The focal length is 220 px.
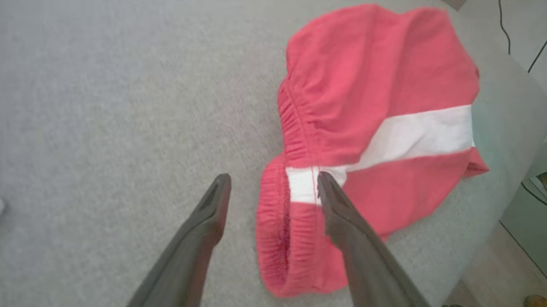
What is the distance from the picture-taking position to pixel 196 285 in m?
0.062

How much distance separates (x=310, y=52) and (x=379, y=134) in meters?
0.071

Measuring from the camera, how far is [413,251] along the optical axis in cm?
17.6

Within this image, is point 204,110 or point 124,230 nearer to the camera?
point 124,230

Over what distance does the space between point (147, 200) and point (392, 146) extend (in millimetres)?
161

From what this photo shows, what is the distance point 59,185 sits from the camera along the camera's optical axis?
123mm

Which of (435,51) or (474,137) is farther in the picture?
(474,137)

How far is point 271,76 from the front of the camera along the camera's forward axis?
0.683 feet

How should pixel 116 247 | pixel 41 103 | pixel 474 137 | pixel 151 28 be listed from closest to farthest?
1. pixel 116 247
2. pixel 41 103
3. pixel 151 28
4. pixel 474 137

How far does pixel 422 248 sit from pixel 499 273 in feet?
2.500

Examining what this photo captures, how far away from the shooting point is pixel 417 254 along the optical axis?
0.177m

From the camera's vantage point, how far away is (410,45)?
6.19 inches

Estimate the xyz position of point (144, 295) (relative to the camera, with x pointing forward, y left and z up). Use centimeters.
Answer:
(5.2, 3.0, -3.4)

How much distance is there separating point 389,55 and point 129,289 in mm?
206

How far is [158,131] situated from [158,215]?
0.193 ft

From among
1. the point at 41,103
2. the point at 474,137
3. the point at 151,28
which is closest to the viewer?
the point at 41,103

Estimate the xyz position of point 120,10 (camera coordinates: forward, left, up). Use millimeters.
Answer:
(214, 159, 149)

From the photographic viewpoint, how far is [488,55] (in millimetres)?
421

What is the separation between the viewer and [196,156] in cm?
15.2

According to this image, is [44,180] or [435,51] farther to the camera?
[435,51]

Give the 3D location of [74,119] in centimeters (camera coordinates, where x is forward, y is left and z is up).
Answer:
(14.4, 13.6, 2.3)

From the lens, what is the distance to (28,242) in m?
0.107

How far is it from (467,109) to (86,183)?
268mm
